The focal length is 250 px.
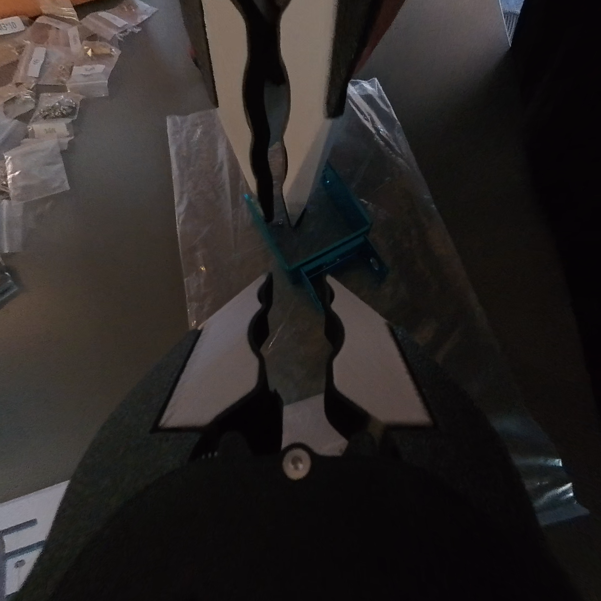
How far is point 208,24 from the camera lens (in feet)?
0.377

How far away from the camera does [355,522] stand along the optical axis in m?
0.044

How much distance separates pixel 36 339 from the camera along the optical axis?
0.547 feet

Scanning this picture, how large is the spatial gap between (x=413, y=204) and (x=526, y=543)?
0.172 metres

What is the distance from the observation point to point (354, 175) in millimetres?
182

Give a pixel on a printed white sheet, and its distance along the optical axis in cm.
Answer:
(19, 533), 13.7 cm

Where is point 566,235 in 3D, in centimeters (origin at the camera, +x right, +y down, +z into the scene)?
(16.4, -4.0, 15.5)

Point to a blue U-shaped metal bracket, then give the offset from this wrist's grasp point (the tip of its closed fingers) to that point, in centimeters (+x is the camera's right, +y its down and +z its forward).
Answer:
(331, 250), offset (1.8, -1.4, -1.1)

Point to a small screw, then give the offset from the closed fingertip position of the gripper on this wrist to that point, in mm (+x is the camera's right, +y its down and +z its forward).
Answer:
[280, 222], offset (-14, -41, 24)

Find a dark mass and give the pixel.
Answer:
(552,195)

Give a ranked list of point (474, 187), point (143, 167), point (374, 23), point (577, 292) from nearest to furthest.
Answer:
point (374, 23)
point (577, 292)
point (474, 187)
point (143, 167)

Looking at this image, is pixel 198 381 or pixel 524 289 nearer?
pixel 198 381

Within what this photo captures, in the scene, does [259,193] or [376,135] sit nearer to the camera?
[259,193]

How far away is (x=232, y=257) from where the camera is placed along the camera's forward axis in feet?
0.565

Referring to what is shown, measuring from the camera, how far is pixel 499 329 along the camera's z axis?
0.482 ft

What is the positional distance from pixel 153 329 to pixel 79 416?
6.4 centimetres

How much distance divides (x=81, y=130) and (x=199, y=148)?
109 mm

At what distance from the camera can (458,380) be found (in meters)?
0.141

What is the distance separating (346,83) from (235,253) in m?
0.110

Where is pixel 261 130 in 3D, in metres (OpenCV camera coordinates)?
(-0.021, -0.093, 0.138)

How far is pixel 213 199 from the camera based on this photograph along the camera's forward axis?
18.5cm

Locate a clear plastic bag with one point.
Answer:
(208, 195)
